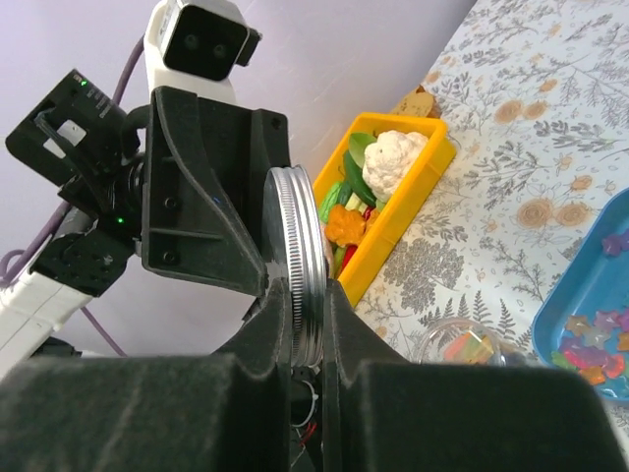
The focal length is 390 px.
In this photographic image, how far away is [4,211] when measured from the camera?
60.2cm

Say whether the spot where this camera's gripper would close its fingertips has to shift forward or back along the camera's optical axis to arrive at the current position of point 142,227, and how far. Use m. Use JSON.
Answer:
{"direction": "forward", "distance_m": 0.056}

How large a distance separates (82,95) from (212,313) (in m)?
0.625

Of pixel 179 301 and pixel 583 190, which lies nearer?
pixel 583 190

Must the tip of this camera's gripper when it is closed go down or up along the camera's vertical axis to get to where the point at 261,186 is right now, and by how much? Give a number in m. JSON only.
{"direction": "up", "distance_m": 0.050}

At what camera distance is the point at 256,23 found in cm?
64.6

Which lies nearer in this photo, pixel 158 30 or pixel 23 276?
pixel 158 30

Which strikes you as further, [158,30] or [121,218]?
[121,218]

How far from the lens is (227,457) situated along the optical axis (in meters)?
0.034

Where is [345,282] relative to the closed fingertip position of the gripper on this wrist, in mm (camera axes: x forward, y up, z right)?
(414, -42, 46)

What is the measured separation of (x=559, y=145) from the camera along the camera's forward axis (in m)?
0.462

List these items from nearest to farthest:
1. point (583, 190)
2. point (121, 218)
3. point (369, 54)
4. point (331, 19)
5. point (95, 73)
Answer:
1. point (121, 218)
2. point (583, 190)
3. point (95, 73)
4. point (331, 19)
5. point (369, 54)

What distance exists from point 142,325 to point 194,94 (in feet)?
2.194

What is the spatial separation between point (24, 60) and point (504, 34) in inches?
28.91

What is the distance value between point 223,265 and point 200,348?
71.6 cm

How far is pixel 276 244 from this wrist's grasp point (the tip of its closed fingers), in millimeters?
22

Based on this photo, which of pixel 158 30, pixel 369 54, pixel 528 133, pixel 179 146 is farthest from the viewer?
pixel 369 54

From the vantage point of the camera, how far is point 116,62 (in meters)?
0.584

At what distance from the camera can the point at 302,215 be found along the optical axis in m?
0.139

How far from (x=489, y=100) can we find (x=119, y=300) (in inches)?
28.81

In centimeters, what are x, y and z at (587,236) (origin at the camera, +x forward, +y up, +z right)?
(35.1, 0.4, 25.0)

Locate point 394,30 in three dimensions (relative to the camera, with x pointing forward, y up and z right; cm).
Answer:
(74.1, 40.4, 15.4)

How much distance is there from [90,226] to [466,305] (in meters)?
0.402

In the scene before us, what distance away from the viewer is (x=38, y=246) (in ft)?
1.083

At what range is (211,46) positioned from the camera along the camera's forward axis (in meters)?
0.228

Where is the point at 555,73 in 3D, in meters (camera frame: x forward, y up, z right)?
(0.514, 0.225, 0.325)

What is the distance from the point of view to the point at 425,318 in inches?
19.60
